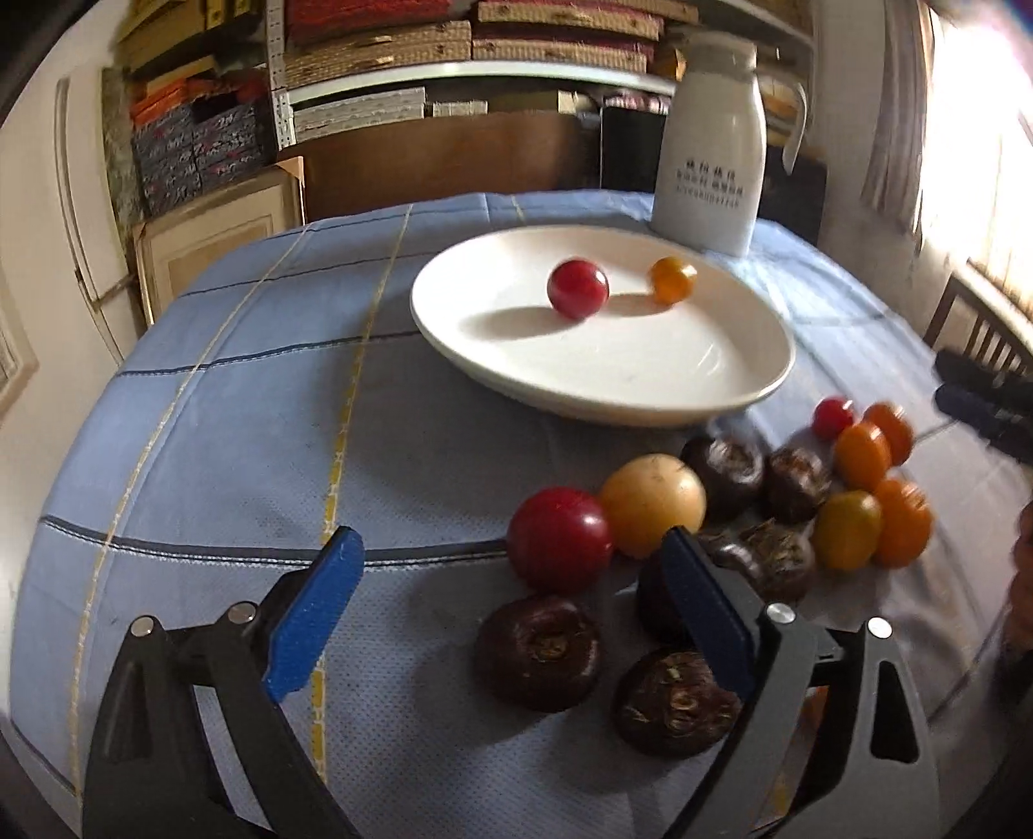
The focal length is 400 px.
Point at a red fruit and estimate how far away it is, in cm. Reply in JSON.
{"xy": [557, 537], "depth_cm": 12.4}
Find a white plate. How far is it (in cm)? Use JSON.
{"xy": [640, 362], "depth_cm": 23.2}
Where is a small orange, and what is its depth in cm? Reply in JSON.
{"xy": [851, 455], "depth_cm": 15.9}
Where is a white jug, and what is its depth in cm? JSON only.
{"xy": [715, 132], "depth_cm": 31.4}
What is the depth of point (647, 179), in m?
1.002
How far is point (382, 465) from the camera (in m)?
0.185
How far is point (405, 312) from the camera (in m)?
0.290
